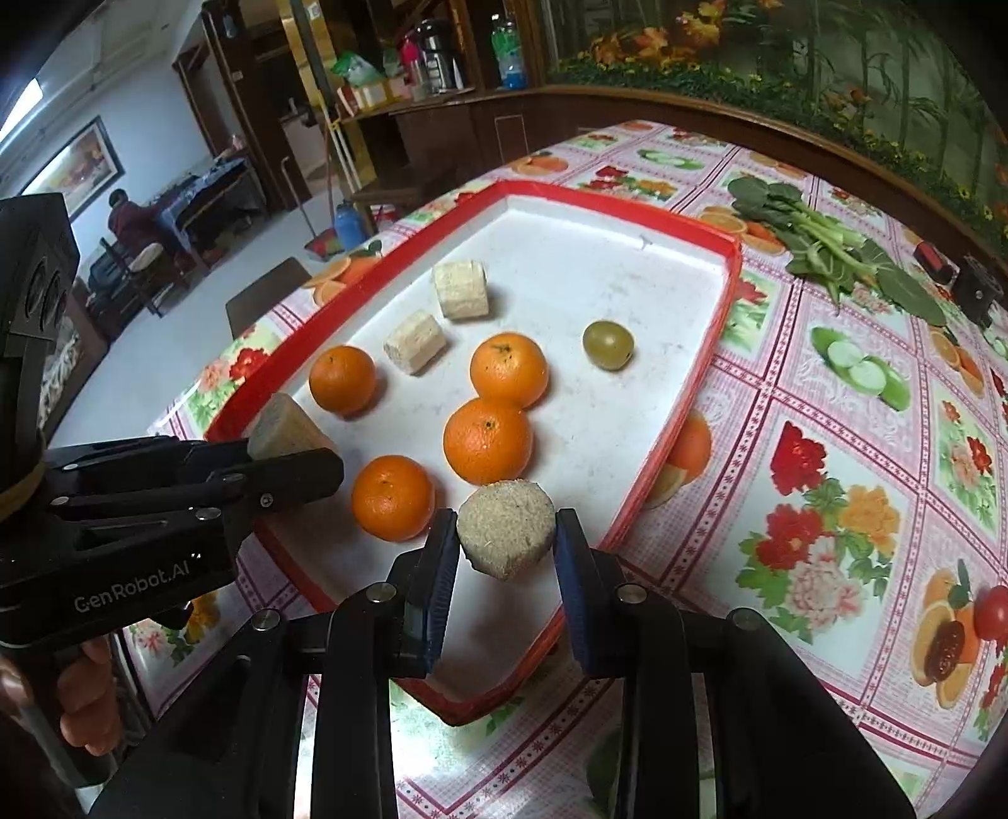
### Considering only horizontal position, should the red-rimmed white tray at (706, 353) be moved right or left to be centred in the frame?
left

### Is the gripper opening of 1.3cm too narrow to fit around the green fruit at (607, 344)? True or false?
true

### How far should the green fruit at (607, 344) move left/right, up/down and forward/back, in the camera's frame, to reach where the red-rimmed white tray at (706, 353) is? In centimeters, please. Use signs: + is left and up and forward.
(-4, -1, -2)

